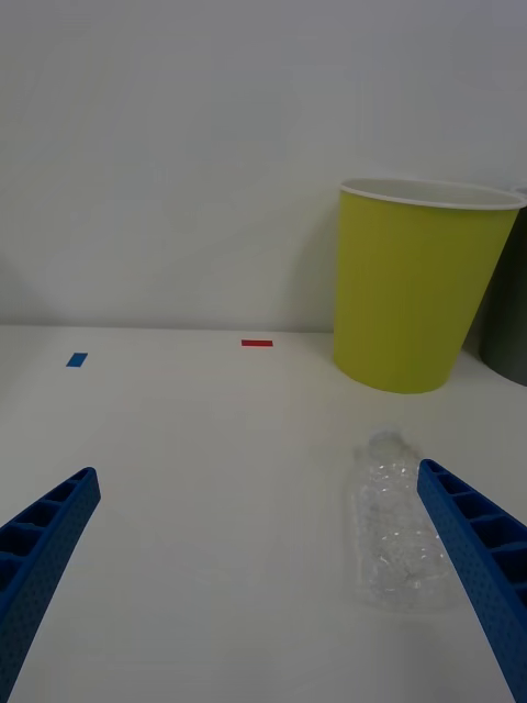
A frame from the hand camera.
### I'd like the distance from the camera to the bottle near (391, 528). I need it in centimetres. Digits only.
34.8

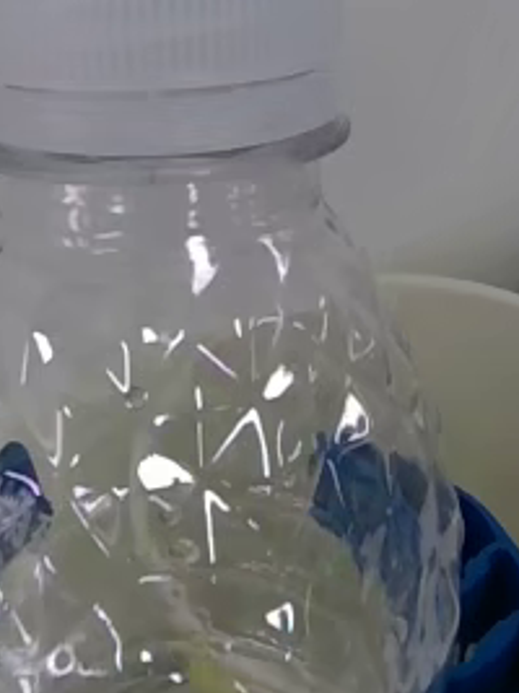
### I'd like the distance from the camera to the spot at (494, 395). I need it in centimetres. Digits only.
47.2

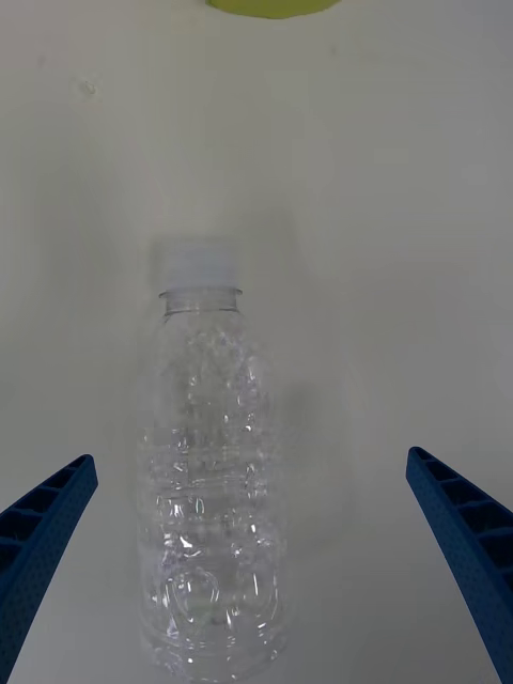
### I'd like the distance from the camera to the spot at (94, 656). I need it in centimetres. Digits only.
19.0

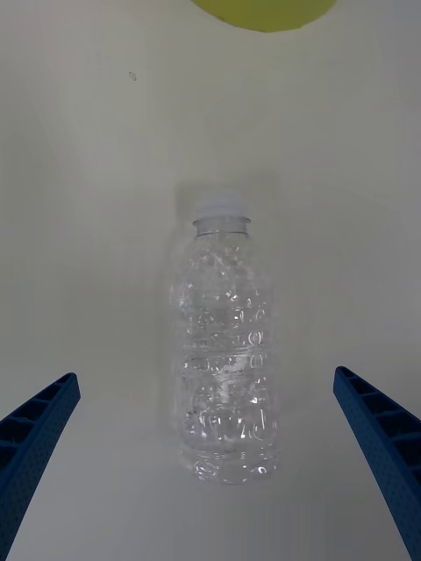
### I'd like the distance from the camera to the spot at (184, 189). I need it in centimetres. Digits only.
23.1

